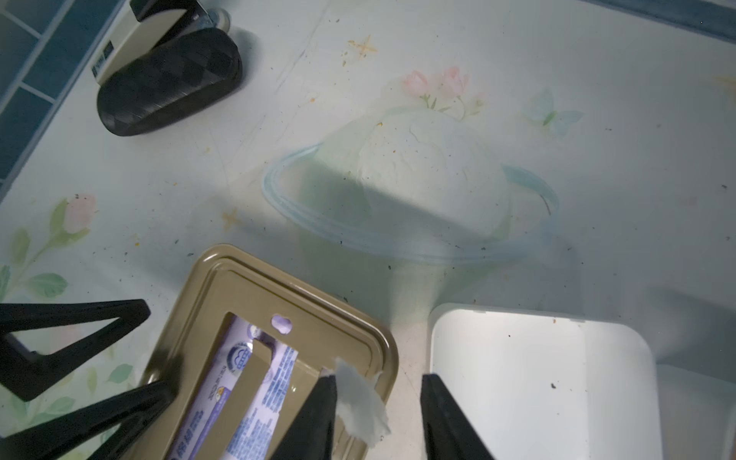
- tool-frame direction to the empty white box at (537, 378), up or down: Down.
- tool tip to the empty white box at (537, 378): 0.180 m.
